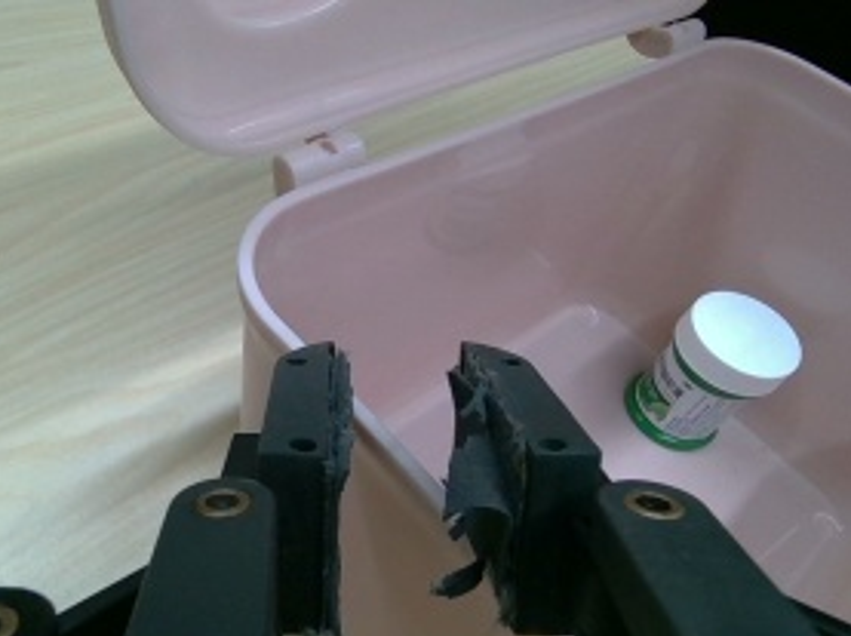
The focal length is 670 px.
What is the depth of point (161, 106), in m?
0.129
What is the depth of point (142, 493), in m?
0.227
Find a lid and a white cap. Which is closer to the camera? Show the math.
Lid: at (253, 72), depth ≈ 13.7 cm
White cap: at (735, 342), depth ≈ 23.7 cm
Compare the depths: 13.7 < 23.7
Closer: lid
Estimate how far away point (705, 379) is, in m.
0.239
